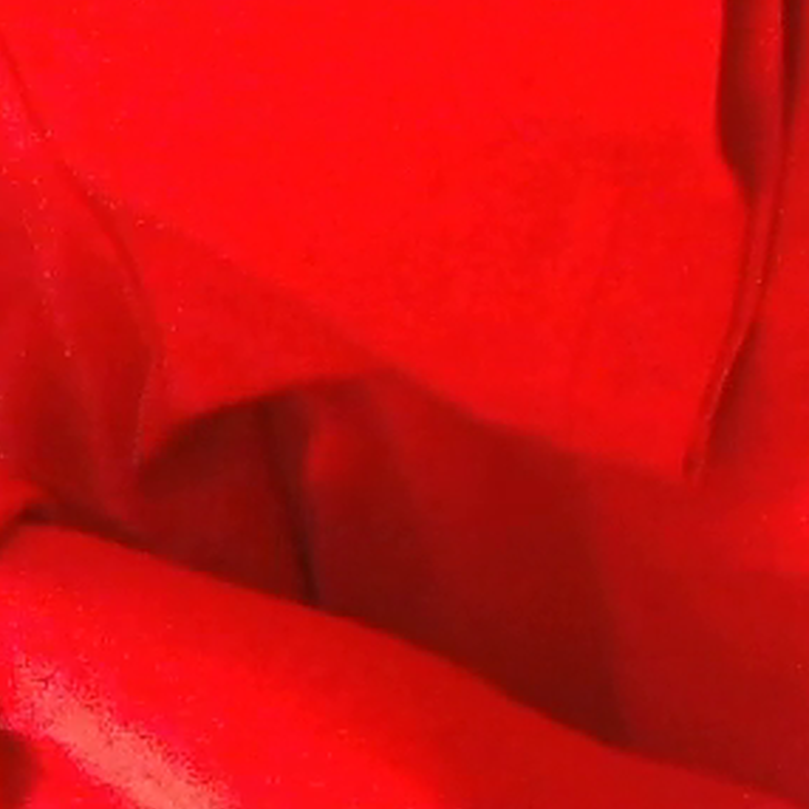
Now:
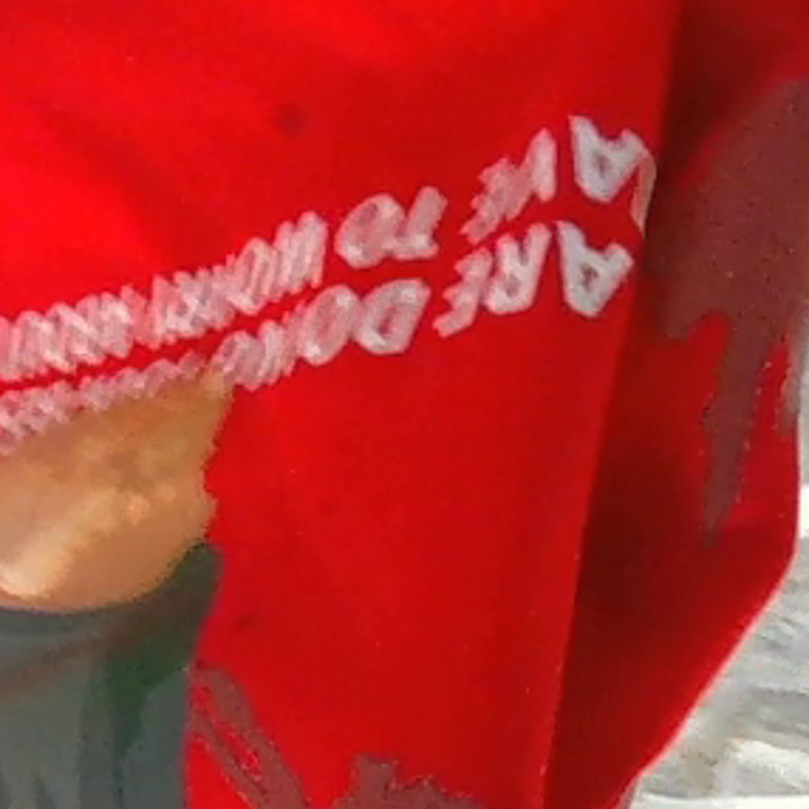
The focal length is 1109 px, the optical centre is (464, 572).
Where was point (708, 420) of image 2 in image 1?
out of view
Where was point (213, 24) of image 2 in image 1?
out of view
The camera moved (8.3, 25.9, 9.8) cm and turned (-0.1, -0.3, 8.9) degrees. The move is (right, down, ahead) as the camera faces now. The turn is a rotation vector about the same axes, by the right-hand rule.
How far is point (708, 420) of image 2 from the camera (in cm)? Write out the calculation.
Match in image 1: out of view, so can't triangulate
Estimated depth ≈ 12.2 cm
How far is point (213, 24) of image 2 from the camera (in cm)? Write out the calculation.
Match in image 1: out of view, so can't triangulate
Estimated depth ≈ 14.5 cm
